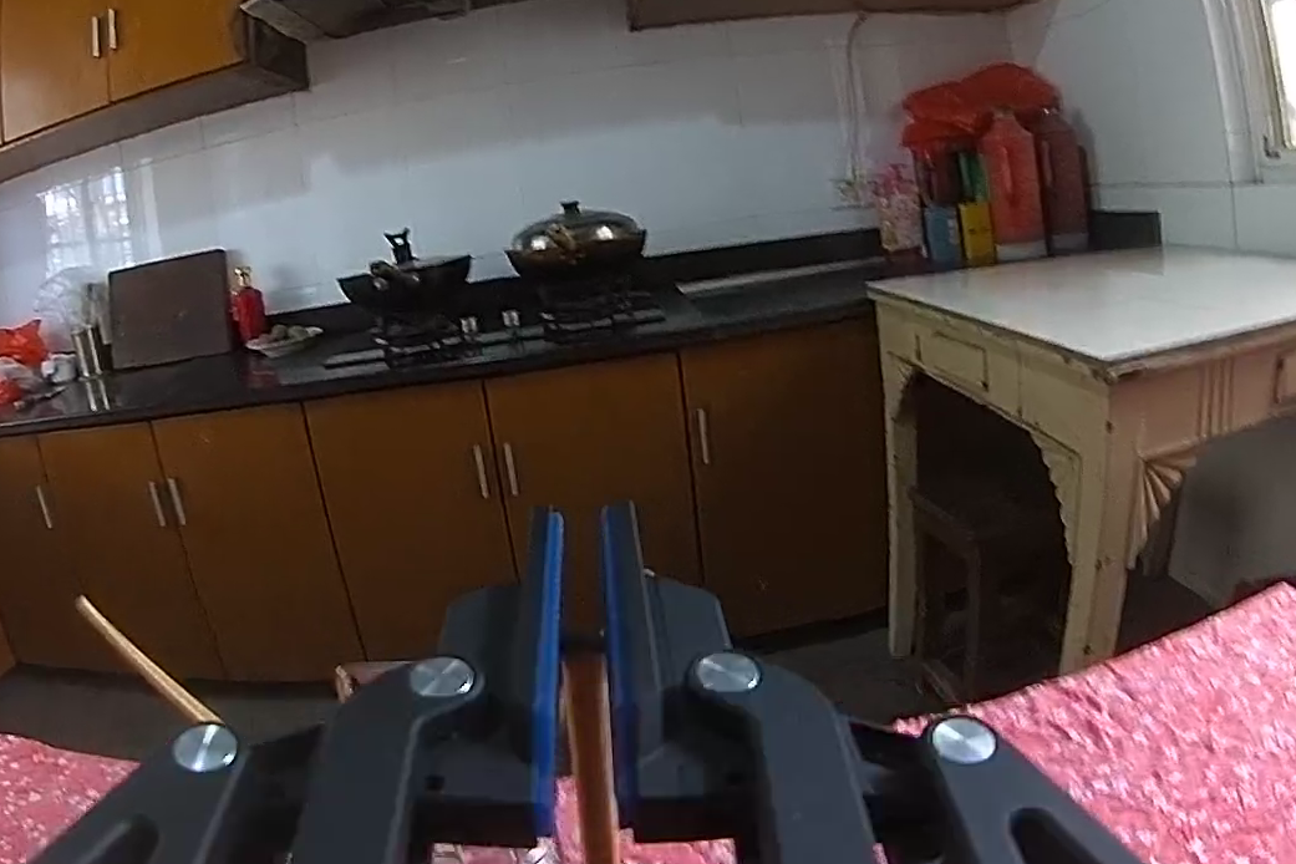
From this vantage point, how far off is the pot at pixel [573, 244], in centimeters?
158.0 cm
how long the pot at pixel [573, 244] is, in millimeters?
290 mm
